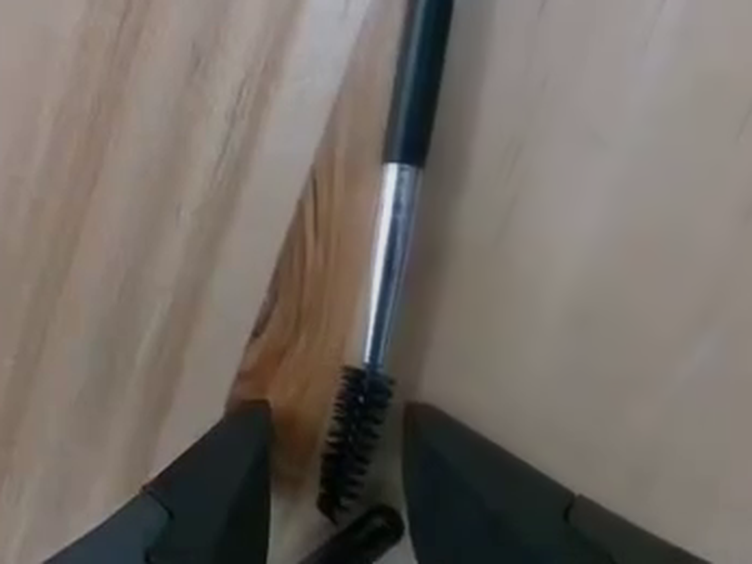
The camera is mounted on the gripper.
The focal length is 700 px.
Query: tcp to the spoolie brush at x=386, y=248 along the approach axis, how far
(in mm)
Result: 6 millimeters
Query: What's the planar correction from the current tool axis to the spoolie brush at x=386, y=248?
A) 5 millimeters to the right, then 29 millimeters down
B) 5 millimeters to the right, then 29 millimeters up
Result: B
